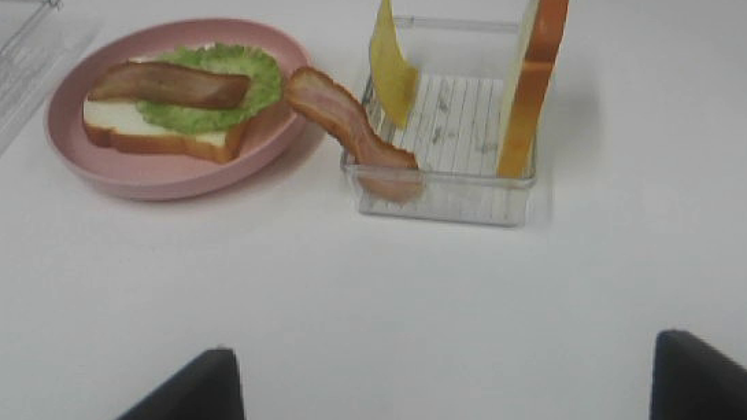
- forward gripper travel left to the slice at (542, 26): 349 mm
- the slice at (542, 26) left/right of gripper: Right
